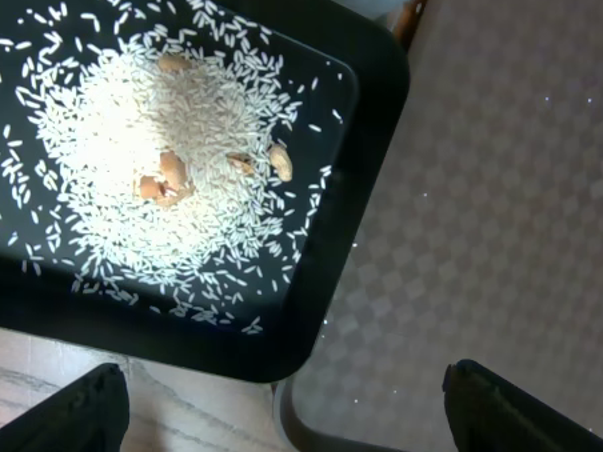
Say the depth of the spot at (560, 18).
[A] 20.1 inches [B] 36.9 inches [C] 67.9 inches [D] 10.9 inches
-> [D] 10.9 inches
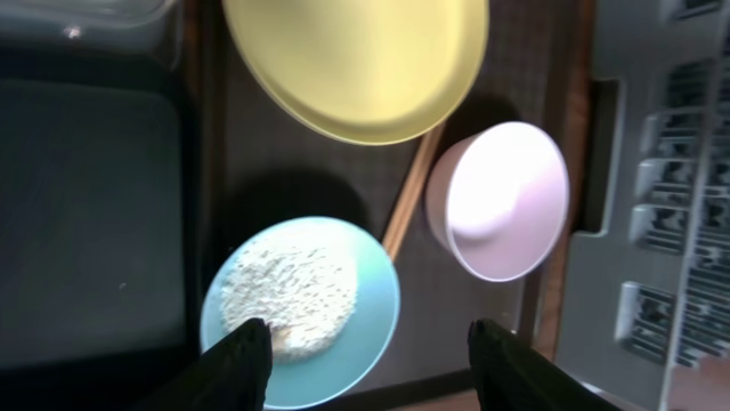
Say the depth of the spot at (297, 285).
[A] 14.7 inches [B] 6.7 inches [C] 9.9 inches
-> [C] 9.9 inches
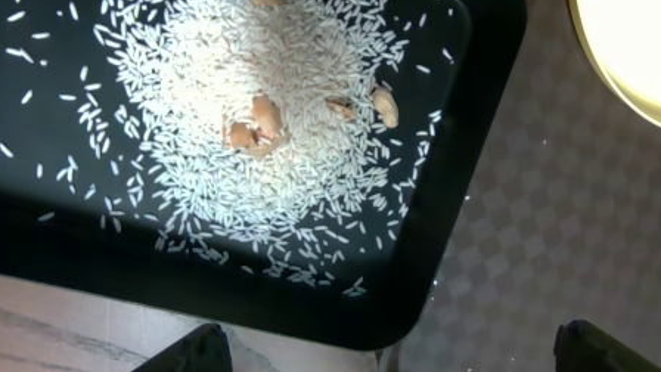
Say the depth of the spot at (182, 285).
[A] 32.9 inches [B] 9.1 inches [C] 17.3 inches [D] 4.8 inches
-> [B] 9.1 inches
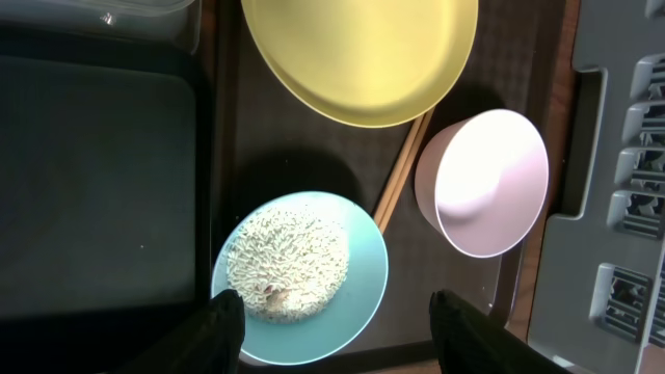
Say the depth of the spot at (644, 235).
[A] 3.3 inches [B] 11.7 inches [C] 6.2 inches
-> [B] 11.7 inches
